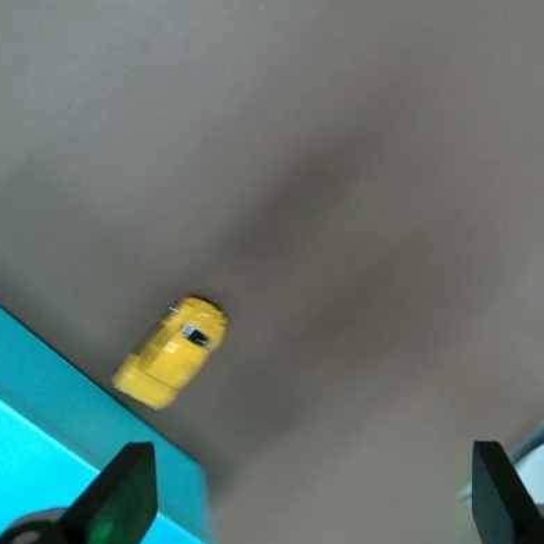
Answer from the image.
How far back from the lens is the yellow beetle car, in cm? 37.9 cm
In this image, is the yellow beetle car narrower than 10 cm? yes
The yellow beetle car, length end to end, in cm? 8.5 cm
